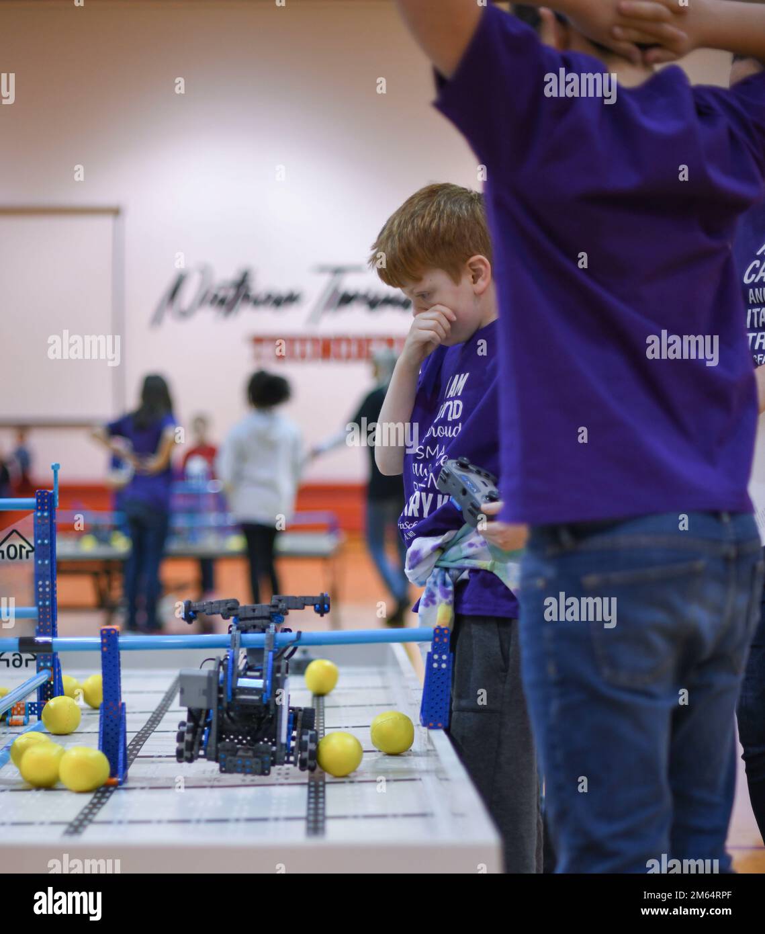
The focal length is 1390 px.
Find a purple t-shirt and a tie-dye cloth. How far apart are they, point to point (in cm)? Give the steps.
Purple t-shirt: at (446, 439), depth: about 223.2 cm
Tie-dye cloth: at (454, 568), depth: about 219.6 cm
Difference across the image: about 20.5 cm
Depth difference = 223.2 - 219.6 = 3.6 cm
Total distance = sqrt(difference across the image^2 + depth difference^2) = sqrt(20.5^2 + 3.6^2) = 20.8 cm
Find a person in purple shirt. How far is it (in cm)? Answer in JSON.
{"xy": [430, 525], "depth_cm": 223.6}
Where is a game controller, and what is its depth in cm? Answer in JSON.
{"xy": [468, 488], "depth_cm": 208.3}
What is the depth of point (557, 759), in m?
1.604
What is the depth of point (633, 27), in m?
1.682
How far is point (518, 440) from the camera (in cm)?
161.1
